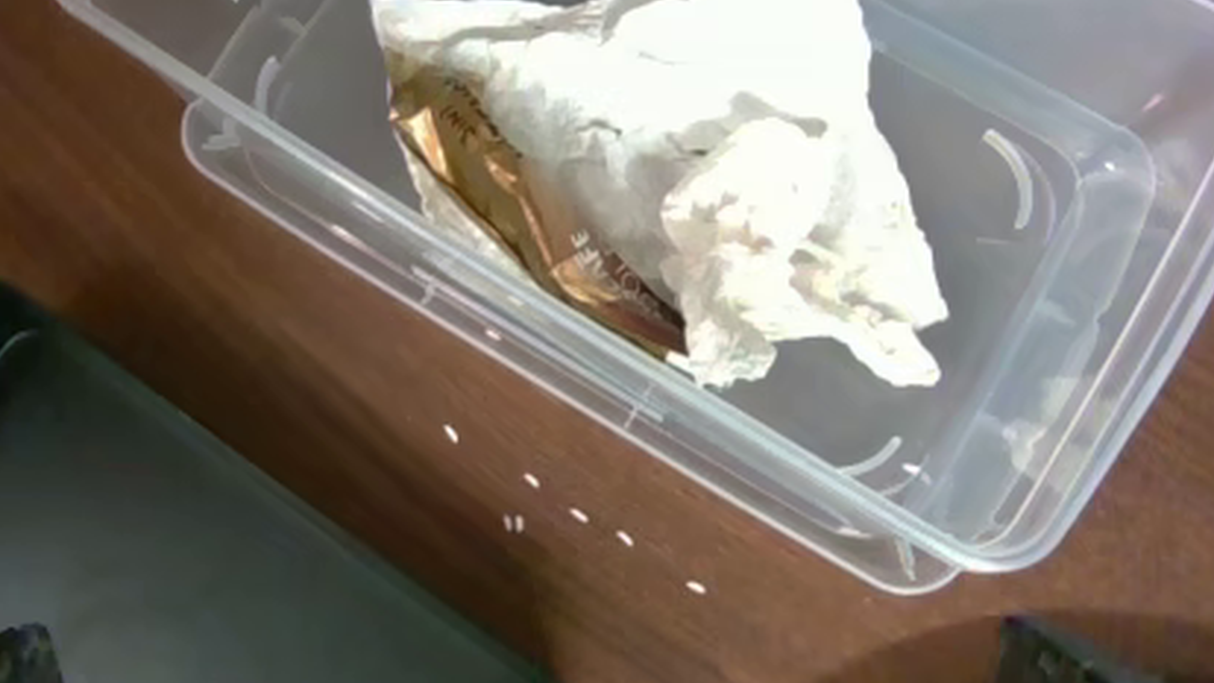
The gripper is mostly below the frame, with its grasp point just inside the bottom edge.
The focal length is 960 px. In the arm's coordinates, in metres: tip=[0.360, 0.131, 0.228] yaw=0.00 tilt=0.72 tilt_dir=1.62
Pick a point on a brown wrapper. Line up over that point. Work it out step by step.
Brown wrapper: pixel (455, 145)
Going straight down, the gripper lands at: (562, 614)
Offset right in the picture ≈ -0.037 m
Offset up in the picture ≈ 0.160 m
Picture right, in the arm's axes = (cos(yaw), sin(yaw)) = (cos(0.00), sin(0.00)) = (1.000, 0.000)
Picture up, in the arm's axes = (-sin(yaw), cos(yaw)) = (0.000, 1.000)
Move = offset right · picture right + offset up · picture up = -0.037 · (1.000, 0.000) + 0.160 · (0.000, 1.000) = (-0.037, 0.160) m
New position = tip + move = (0.360, 0.131) + (-0.037, 0.160) = (0.323, 0.291) m
Distance to move = √((-0.037)² + 0.160²) = 0.164 m
Lined up already (within 0.02 m)? 0.164 ≥ 0.02, so no
